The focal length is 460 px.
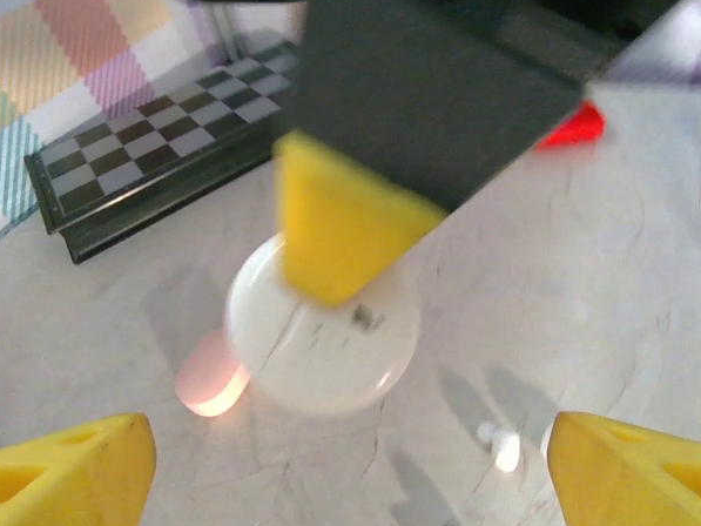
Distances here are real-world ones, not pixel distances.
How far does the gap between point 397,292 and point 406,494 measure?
183 millimetres

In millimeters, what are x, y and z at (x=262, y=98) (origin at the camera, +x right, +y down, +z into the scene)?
(-99, -185, 518)

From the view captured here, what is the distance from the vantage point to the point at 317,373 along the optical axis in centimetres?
11.3

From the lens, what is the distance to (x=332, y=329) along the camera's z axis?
0.364 ft

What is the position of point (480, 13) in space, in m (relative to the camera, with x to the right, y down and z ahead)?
(0.025, -0.047, 0.087)

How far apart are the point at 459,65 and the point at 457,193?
23 millimetres

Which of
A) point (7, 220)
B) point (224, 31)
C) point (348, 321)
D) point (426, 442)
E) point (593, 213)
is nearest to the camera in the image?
point (348, 321)

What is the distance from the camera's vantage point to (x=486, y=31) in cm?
8.5

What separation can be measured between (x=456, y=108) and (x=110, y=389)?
0.336 meters

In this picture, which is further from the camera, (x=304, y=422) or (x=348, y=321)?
(x=304, y=422)

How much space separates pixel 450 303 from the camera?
0.332m

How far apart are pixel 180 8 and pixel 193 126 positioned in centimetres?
29.5

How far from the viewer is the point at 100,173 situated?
466 mm

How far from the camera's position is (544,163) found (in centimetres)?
42.1

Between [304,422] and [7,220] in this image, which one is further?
[7,220]

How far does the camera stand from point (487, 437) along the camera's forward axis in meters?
0.259

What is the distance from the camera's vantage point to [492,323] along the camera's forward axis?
31.4 cm

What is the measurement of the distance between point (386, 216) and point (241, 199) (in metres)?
0.398

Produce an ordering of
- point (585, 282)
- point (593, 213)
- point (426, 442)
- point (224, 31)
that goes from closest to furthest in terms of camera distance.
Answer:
1. point (426, 442)
2. point (585, 282)
3. point (593, 213)
4. point (224, 31)

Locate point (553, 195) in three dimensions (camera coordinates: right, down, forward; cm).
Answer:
(17.1, -5.7, 38.9)

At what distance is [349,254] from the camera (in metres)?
0.097

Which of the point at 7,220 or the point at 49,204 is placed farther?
the point at 7,220

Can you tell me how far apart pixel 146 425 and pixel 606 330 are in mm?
290
